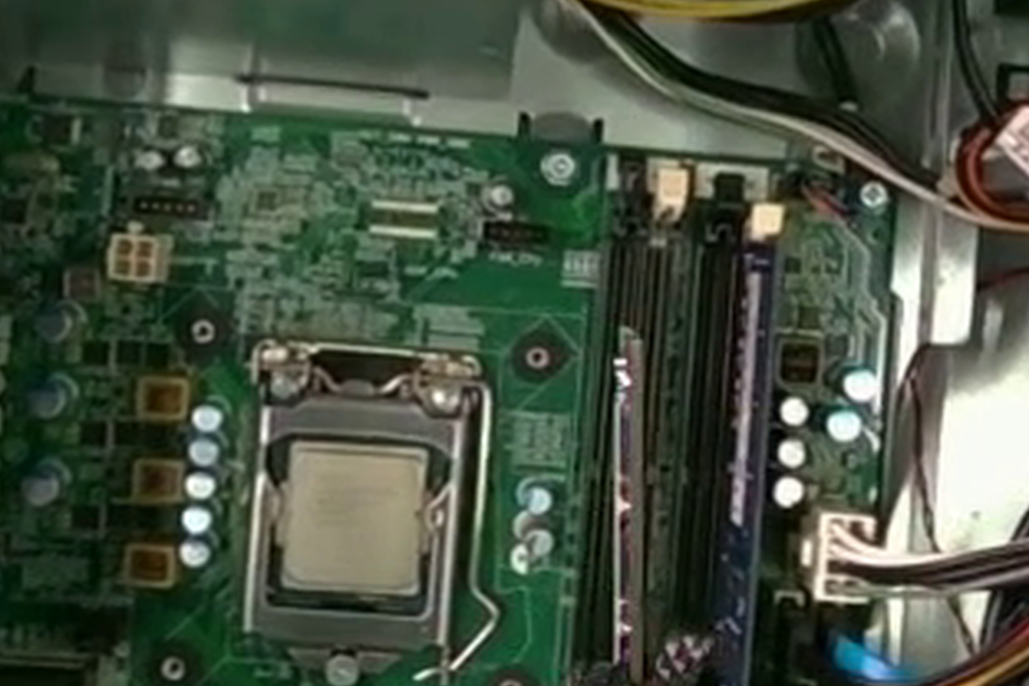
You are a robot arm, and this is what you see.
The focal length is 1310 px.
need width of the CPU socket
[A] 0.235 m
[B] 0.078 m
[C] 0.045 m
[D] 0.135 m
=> C
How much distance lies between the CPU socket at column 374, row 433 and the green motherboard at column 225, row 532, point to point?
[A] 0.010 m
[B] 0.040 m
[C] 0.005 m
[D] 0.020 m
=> B
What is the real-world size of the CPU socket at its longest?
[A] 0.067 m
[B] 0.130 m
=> A
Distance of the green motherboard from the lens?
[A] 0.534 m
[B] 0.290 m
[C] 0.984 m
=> B
